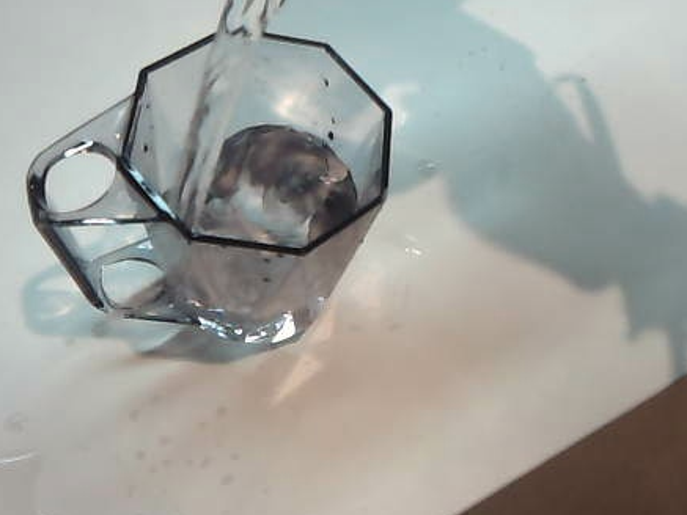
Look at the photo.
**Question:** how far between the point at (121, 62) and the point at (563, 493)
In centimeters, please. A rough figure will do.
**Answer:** 27 cm

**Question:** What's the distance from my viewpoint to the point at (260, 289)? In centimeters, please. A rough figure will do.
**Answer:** 23 cm

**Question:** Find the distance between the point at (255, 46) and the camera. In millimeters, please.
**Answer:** 227 mm

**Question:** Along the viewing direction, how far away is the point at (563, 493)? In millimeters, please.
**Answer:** 277 mm

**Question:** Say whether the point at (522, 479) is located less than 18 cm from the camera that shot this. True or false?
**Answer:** False

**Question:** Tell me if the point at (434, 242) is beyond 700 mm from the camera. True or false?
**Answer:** False

